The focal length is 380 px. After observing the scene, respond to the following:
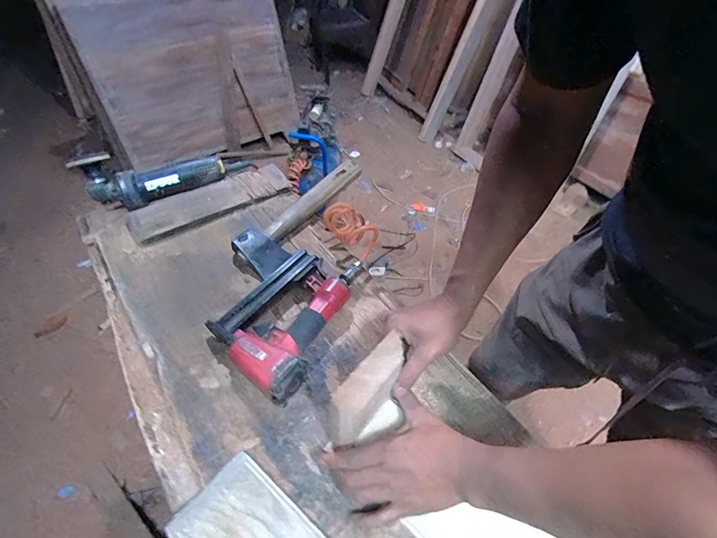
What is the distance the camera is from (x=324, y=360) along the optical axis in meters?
0.56

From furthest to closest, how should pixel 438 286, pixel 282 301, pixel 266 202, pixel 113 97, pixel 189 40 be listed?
pixel 189 40, pixel 113 97, pixel 438 286, pixel 266 202, pixel 282 301

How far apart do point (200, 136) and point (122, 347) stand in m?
2.18

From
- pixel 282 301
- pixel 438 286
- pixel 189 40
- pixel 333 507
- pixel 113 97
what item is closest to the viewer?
pixel 333 507

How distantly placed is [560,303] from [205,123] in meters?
2.47

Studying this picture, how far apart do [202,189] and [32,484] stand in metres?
1.18

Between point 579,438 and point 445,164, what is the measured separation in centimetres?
182.7

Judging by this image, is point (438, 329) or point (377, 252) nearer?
point (438, 329)

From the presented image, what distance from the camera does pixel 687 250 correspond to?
1.115 ft

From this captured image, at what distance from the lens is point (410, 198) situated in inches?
87.75

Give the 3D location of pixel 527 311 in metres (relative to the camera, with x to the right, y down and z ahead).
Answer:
(0.261, 0.066, 0.590)

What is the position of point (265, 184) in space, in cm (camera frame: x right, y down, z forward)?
(-19.9, -18.2, 81.9)

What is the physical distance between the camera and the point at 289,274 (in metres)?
0.64

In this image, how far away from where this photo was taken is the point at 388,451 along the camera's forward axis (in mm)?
413

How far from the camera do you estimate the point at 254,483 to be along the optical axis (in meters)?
0.43

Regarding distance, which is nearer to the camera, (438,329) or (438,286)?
(438,329)

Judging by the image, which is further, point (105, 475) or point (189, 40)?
point (189, 40)

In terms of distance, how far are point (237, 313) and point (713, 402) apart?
1.893 feet

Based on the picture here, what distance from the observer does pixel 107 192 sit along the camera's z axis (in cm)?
76.0

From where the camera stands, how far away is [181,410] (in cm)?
51.2

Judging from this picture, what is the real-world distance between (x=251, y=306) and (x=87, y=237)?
42.1 centimetres

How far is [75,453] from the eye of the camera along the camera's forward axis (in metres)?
1.28

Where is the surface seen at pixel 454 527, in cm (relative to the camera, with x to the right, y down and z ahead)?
(10.9, 29.5, 43.6)
